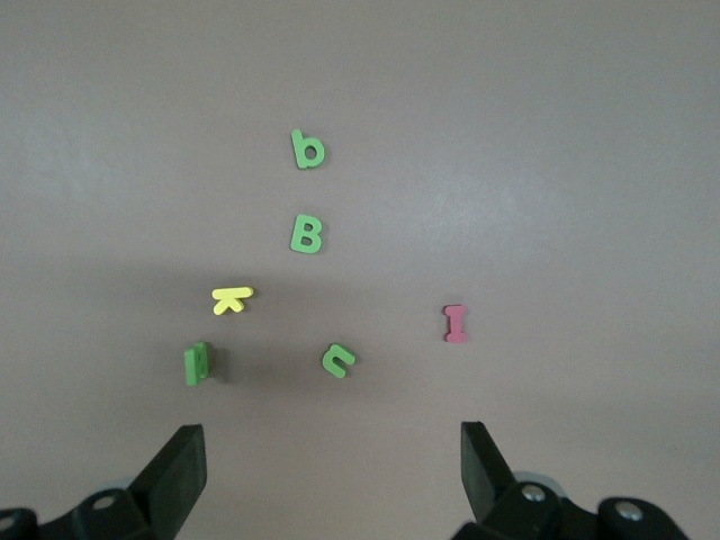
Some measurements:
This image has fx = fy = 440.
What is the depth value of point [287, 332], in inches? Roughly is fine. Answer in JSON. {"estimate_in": 15}
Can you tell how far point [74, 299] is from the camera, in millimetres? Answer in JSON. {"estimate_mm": 380}
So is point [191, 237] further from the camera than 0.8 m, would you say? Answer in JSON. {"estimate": false}
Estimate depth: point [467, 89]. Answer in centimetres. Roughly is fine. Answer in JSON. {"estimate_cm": 36}
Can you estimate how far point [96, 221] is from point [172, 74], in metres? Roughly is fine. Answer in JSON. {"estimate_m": 0.14}
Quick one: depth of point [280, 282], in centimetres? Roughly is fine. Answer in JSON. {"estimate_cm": 38}
